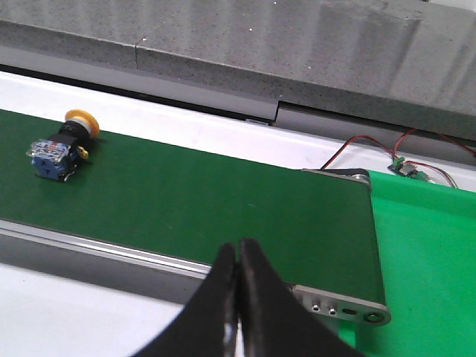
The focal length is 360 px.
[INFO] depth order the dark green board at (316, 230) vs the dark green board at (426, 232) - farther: The dark green board at (426, 232).
